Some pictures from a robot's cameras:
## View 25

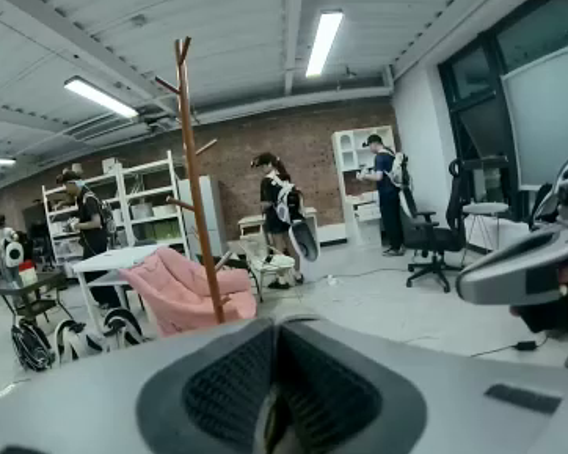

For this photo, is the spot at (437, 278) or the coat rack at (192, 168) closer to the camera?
The coat rack at (192, 168)
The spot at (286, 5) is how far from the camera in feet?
5.0 feet
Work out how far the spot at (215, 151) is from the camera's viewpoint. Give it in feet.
12.1 feet
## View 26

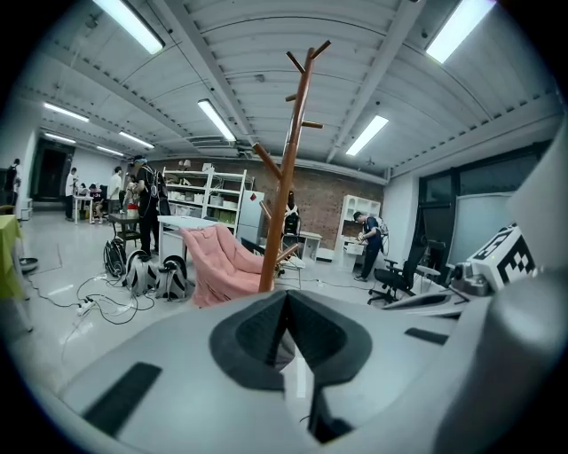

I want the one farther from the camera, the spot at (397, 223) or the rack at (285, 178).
The spot at (397, 223)
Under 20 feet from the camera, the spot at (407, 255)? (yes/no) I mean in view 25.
Yes
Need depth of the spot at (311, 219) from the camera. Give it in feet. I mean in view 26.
11.4 feet
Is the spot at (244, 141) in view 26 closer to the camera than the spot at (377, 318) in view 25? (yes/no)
No
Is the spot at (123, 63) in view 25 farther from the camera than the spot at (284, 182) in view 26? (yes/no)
Yes
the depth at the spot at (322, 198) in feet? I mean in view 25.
12.8 feet
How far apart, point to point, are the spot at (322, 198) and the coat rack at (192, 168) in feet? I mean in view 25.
11.0 feet
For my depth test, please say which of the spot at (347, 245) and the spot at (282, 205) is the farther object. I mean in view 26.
The spot at (347, 245)
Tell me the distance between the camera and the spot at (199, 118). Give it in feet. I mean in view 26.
6.8 feet
